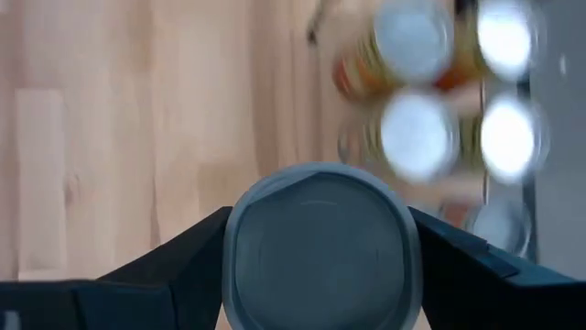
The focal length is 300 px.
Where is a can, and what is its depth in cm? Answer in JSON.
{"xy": [399, 55], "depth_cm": 23.1}
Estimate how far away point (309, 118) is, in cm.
36.5
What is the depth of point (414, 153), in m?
0.231
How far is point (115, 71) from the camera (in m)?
0.328
